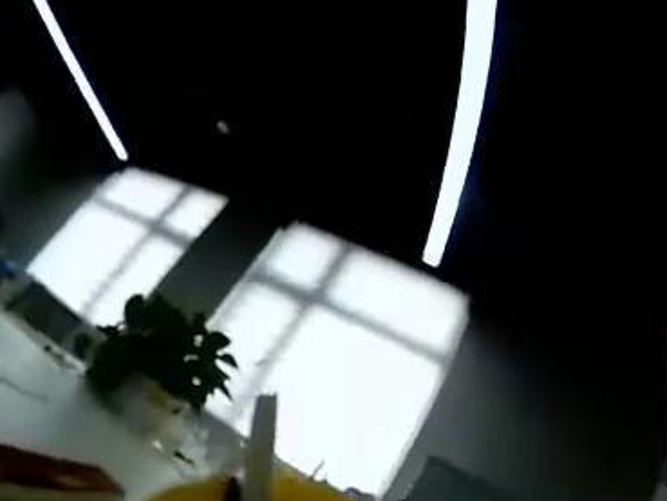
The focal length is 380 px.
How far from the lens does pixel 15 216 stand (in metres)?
3.497

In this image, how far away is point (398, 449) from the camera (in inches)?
89.21

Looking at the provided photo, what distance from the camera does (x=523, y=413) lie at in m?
2.405

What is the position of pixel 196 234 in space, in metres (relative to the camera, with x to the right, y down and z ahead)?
(-1.262, -0.170, 3.360)

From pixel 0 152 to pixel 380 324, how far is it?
4.768 m

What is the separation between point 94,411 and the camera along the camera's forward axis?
1.792 feet

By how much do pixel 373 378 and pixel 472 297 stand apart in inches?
44.53

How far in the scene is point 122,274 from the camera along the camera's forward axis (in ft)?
10.055

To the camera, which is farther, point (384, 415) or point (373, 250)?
point (373, 250)

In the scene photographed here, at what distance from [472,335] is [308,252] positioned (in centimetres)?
153.0

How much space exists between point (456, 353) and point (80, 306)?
322.8 centimetres

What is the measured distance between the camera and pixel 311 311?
2.893 m

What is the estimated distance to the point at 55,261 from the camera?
10.308 ft

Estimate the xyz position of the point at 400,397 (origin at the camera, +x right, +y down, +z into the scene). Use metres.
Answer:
(0.501, 0.998, 2.501)

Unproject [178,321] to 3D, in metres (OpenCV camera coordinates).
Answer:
(-0.401, 0.179, 0.910)

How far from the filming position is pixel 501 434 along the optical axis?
2305 mm

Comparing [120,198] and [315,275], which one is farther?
[120,198]

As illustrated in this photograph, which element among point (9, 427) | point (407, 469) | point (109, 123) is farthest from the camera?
point (109, 123)

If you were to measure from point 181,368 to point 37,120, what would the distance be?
489.2 centimetres

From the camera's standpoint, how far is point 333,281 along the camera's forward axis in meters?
3.071

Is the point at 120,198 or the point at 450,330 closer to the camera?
the point at 450,330

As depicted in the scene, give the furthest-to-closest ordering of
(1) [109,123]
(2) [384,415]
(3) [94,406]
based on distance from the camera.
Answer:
(1) [109,123] → (2) [384,415] → (3) [94,406]

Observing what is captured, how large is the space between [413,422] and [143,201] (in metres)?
3.334
